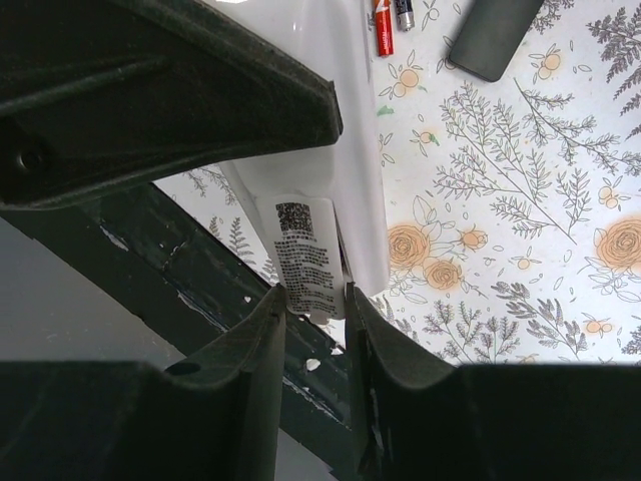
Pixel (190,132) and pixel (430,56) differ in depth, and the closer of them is pixel (190,132).
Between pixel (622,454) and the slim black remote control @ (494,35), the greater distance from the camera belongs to the slim black remote control @ (494,35).
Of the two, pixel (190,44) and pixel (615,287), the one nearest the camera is pixel (190,44).
